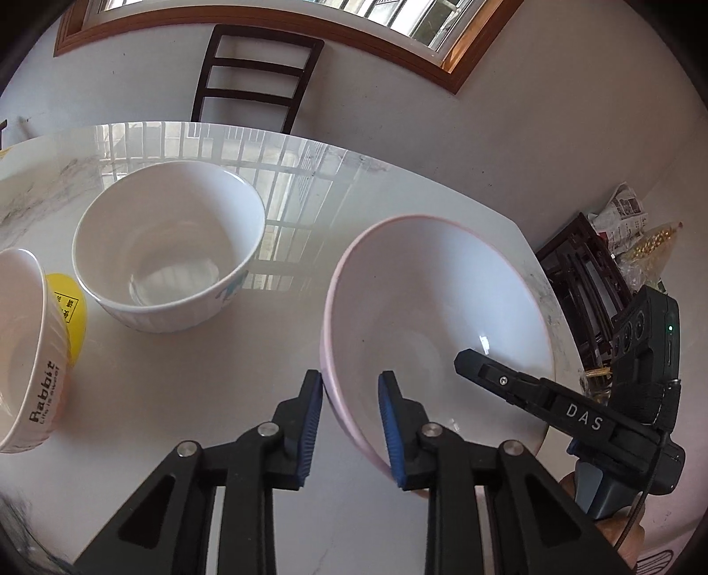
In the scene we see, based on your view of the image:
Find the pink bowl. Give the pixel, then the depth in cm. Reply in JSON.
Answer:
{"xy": [438, 319], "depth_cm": 19.4}

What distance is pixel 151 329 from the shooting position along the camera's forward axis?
10.2 cm

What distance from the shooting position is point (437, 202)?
1.222 feet

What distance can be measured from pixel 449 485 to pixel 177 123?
447 mm

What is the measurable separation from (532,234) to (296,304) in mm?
1926

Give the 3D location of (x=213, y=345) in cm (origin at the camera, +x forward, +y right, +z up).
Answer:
(15.2, -8.3, -2.5)

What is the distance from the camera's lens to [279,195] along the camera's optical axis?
0.246 m

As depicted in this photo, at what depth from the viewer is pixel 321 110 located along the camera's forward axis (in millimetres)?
743

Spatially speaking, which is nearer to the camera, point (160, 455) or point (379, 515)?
point (160, 455)

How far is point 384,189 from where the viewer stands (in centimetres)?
32.7

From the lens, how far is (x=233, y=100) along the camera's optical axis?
24.80 inches

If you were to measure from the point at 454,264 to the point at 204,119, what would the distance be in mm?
939

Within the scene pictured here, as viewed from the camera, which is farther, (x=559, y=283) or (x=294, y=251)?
(x=559, y=283)

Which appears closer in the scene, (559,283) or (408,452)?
(408,452)

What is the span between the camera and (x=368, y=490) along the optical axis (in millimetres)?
139

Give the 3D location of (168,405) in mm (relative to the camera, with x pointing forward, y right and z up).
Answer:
(121, -102, -57)

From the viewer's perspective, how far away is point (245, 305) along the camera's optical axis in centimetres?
17.5

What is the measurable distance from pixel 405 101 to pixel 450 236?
0.887 m
